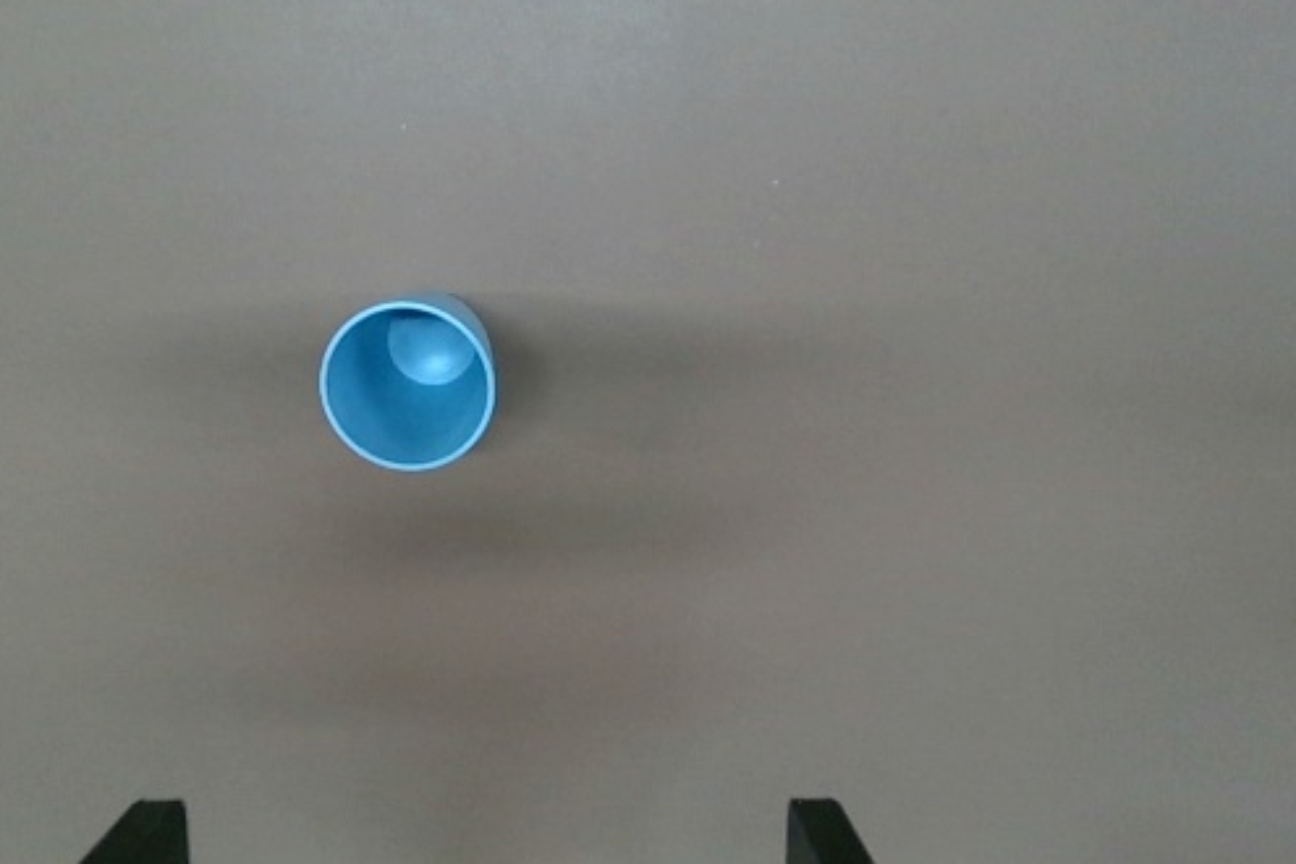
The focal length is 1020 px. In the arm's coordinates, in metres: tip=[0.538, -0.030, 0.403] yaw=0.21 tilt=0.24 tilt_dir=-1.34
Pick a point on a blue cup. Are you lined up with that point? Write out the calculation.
Blue cup: pixel (409, 362)
Going straight down, the gripper lands at: (530, 313)
Offset right in the image ≈ -0.067 m
Offset up in the image ≈ -0.026 m
Image right, in the arm's axes = (cos(yaw), sin(yaw)) = (cos(0.21), sin(0.21)) = (0.978, 0.208)
Image up, in the arm's axes = (-sin(yaw), cos(yaw)) = (-0.208, 0.978)
Move = offset right × image right + offset up × image up = -0.067 × (0.978, 0.208) + (-0.026) × (-0.208, 0.978) = (-0.060, -0.039) m
Goal = tip + move = (0.538, -0.030) + (-0.060, -0.039) = (0.478, -0.069) m
Length of the move = √((-0.060)² + (-0.039)²) = 0.072 m
Lined up (within 0.02 m)? 0.072 ≥ 0.02, so no
